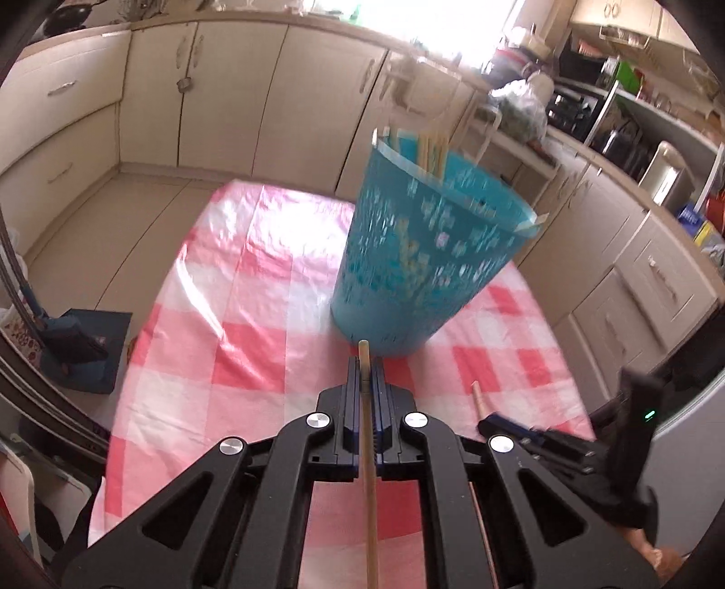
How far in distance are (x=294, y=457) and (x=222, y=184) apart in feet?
4.24

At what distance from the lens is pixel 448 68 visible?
0.75 meters

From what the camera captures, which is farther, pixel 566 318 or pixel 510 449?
pixel 566 318

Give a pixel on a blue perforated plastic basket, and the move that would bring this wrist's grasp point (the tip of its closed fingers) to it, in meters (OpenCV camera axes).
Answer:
(422, 254), offset (0.035, -0.058, 0.026)

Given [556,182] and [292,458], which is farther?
[556,182]

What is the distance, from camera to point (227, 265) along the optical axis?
0.25 metres

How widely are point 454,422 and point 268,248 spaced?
253mm

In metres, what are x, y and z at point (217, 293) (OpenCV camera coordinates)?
(-0.126, 0.000, 0.224)

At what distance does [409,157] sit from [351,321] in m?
0.15

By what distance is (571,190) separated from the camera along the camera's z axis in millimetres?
768

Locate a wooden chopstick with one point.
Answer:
(368,453)

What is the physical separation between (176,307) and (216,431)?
4.27 inches

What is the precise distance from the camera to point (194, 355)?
180 millimetres

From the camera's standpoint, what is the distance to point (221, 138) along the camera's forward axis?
91.1 cm

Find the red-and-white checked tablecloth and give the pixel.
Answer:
[254,345]

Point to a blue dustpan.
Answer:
(86, 349)

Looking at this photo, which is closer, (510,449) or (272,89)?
(510,449)

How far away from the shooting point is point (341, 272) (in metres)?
0.23

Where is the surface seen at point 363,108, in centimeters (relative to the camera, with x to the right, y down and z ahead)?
(0.9, -70.0, 88.4)

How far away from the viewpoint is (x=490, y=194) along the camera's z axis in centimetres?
21.7

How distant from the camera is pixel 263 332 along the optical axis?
0.22 meters
